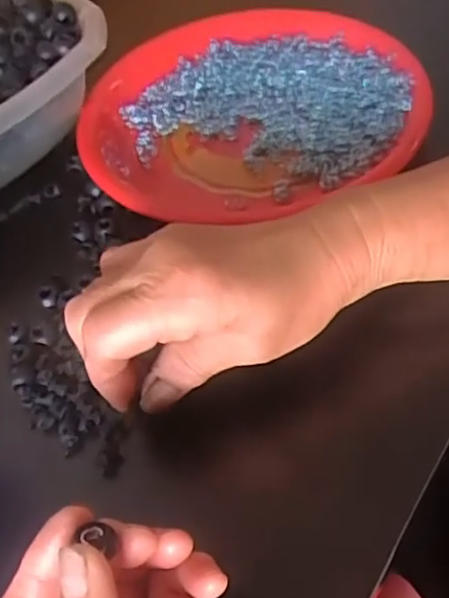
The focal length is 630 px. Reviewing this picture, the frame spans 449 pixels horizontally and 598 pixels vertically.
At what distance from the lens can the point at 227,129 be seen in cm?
46.5

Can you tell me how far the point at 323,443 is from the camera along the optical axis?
373mm

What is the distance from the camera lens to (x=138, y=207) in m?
0.399

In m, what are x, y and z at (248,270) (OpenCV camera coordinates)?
(0.011, -0.010, 0.266)

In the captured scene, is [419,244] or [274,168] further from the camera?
[274,168]

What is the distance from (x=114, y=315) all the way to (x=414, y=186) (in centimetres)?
15.4

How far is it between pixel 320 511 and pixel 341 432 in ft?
0.186

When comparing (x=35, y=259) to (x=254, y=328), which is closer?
(x=254, y=328)

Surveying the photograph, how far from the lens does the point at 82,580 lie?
19.5 centimetres

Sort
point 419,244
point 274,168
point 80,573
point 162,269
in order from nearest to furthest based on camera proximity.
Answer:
point 80,573, point 162,269, point 419,244, point 274,168

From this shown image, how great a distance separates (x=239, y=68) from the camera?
19.72 inches

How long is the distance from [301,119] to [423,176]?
0.523ft

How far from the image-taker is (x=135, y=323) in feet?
0.862

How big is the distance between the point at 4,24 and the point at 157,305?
0.880 ft

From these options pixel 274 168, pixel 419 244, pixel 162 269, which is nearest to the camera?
pixel 162 269

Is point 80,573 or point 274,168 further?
point 274,168

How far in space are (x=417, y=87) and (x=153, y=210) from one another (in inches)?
7.65

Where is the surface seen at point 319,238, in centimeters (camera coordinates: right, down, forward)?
(4.3, -2.5, 28.5)

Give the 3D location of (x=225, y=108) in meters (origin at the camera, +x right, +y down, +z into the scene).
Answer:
(0.004, -0.132, 0.483)

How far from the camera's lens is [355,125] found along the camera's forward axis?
44.1 cm

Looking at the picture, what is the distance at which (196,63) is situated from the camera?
51.2 centimetres

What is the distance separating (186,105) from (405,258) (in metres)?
0.252

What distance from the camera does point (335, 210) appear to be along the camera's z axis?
0.978ft
